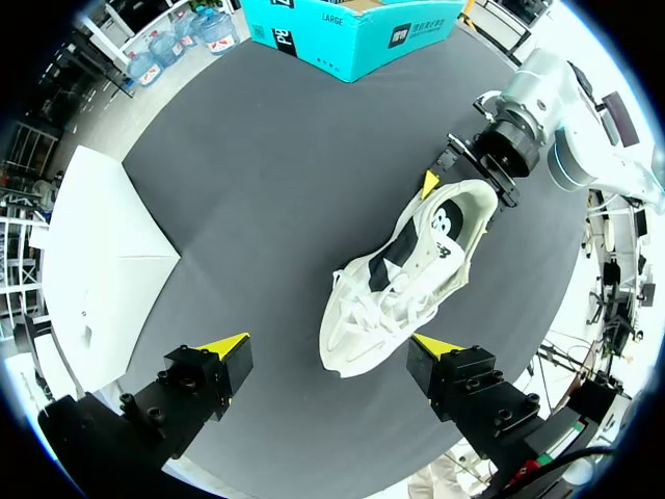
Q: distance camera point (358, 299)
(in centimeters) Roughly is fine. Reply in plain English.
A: Looking through the camera, point (358, 299) is about 23 cm away.
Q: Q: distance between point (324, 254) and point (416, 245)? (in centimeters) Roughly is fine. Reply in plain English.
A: The estimated distance from point (416, 245) to point (324, 254) is 12 cm.
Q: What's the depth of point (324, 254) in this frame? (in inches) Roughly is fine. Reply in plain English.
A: The estimated depth of point (324, 254) from the camera is 11 in.
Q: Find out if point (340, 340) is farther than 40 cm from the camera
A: No.
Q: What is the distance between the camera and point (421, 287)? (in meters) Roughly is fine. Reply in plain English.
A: Point (421, 287) lies at roughly 0.21 m from the camera.
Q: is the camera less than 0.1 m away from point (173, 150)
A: No.
